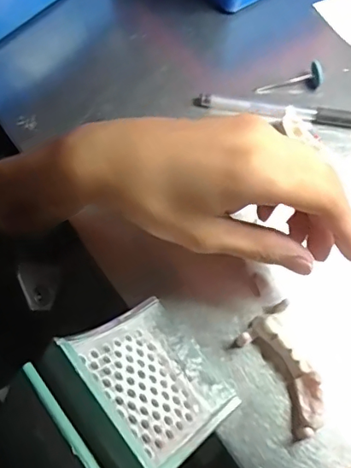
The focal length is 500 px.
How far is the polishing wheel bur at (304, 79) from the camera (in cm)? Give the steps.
Endpoints: (257, 93), (319, 62)
Actual size ≈ 5.1 cm
Size in the image = √((319 − 257)² + (93 − 62)²) = 69 px
Distance = focal length × actual size / size in the image = 500 × 5.1 / 69 = 37.0 cm
